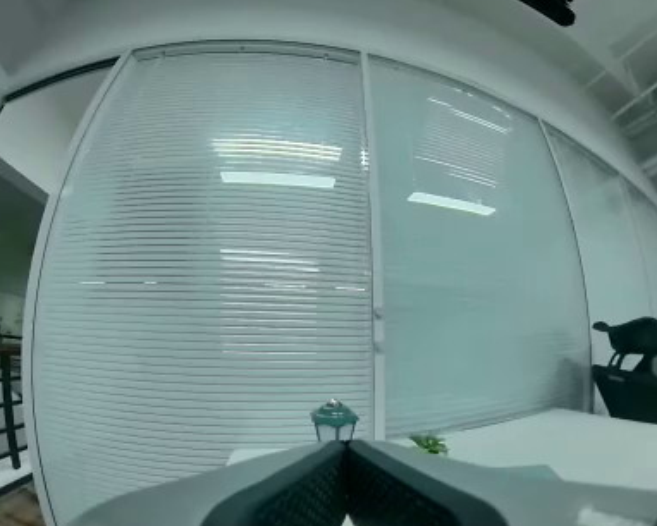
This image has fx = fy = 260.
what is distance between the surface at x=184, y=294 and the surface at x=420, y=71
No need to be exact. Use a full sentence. The surface at x=184, y=294 and the surface at x=420, y=71 are 138 cm apart.
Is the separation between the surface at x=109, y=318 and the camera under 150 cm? Yep
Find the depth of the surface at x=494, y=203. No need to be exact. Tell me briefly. The depth of the surface at x=494, y=203 is 93 cm.
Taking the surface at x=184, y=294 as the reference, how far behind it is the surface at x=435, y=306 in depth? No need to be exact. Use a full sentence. From the viewpoint, the surface at x=435, y=306 is farther than the surface at x=184, y=294 by approximately 11 cm.
